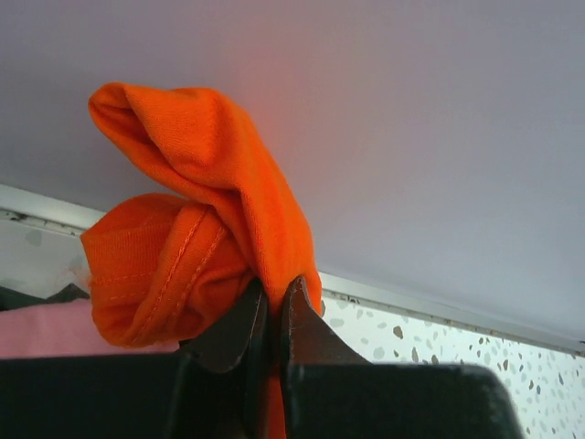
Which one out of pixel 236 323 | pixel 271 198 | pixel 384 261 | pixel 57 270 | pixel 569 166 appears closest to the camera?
pixel 236 323

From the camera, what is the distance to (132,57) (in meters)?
0.170

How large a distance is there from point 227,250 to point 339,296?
0.334m

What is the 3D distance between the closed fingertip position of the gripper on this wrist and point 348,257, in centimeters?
24.5

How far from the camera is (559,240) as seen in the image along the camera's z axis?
32.0 cm

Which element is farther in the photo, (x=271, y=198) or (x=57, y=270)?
(x=57, y=270)

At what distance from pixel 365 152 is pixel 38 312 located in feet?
0.790

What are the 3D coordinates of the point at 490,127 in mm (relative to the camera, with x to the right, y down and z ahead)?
(107, -53, 197)

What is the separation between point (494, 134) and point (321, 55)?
113 mm

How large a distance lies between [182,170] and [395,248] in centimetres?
26.9

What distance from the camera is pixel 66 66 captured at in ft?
0.581

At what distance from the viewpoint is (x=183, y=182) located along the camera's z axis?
0.403 feet

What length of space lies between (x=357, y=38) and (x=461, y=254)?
0.271 meters

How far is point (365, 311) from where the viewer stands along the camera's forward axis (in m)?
0.457

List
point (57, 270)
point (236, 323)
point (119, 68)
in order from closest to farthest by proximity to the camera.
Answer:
point (236, 323) → point (119, 68) → point (57, 270)

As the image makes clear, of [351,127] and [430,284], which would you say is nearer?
[351,127]

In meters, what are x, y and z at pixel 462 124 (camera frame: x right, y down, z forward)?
(0.091, -0.054, 0.196)

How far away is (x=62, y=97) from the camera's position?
19.6cm

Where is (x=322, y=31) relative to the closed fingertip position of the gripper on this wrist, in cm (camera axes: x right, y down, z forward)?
(1.8, -10.5, 0.2)

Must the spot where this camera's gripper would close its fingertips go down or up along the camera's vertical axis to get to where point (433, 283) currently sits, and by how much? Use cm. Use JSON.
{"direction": "down", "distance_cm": 5.2}

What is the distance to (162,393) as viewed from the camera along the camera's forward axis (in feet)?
0.103

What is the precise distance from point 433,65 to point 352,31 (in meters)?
0.042

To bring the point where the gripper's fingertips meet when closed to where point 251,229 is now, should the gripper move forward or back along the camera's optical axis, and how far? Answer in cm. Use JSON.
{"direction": "back", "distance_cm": 3.3}

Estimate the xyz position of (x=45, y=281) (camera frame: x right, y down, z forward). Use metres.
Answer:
(-0.203, 0.047, 0.283)

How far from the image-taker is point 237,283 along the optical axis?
131 millimetres

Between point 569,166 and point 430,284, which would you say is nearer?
point 569,166

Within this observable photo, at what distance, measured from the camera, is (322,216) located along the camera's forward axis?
0.301m
